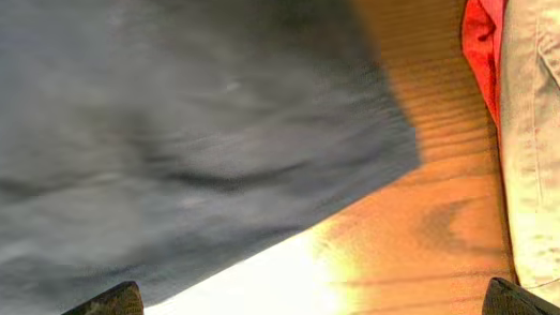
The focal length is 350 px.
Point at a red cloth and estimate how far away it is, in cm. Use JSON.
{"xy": [485, 8], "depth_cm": 20.1}
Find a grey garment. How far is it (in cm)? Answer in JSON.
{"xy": [187, 120], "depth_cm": 21.3}
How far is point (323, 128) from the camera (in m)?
0.22
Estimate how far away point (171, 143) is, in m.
0.21
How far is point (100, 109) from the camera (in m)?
0.21
